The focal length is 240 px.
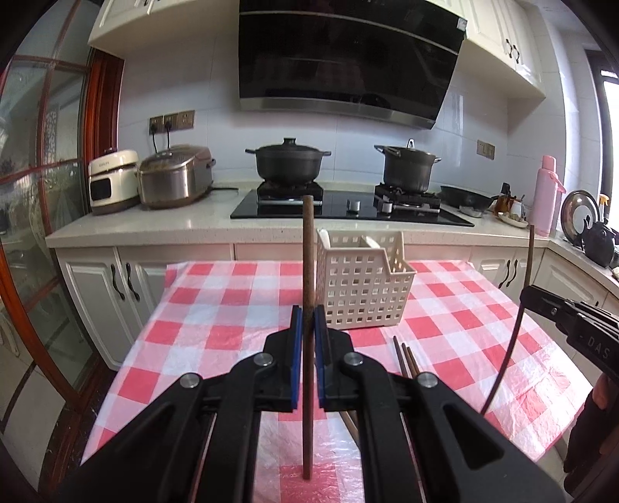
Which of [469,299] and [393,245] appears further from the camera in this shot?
[469,299]

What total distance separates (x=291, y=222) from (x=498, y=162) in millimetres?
1501

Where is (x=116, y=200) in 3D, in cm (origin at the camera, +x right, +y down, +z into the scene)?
(-73.1, -20.6, 67.6)

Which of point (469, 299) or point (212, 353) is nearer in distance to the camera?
point (212, 353)

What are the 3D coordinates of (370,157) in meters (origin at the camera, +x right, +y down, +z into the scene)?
(0.303, -0.475, 1.078)

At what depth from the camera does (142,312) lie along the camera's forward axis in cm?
63.8

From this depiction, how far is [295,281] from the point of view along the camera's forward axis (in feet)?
1.692

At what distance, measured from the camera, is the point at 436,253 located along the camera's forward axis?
63.5cm

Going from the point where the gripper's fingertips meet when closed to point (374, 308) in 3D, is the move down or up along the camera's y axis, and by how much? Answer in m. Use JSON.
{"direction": "down", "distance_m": 0.050}

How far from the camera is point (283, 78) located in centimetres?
75.2

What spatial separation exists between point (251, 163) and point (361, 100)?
573mm

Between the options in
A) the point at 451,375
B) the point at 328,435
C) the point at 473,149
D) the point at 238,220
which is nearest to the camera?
the point at 328,435

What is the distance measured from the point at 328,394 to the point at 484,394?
333 mm

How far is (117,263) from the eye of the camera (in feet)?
1.817

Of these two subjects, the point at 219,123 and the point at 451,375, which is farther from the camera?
the point at 219,123

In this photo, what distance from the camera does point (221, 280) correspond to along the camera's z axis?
1.652 feet

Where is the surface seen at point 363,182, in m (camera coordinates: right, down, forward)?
(0.270, -0.359, 1.125)

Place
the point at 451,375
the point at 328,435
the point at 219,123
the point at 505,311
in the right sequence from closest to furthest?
the point at 328,435
the point at 451,375
the point at 505,311
the point at 219,123

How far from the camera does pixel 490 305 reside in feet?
1.392

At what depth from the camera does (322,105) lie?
865 millimetres

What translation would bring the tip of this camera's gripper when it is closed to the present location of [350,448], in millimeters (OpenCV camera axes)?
(45, 172, 59)

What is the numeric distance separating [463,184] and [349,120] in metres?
0.782

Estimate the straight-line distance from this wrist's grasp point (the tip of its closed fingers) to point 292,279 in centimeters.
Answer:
39.5

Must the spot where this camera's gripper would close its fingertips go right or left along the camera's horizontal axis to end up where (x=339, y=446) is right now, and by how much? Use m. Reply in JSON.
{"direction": "right", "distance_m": 0.034}

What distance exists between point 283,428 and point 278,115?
43.94 inches

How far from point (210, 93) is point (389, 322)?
115.7 cm

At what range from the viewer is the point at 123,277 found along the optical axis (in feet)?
1.887
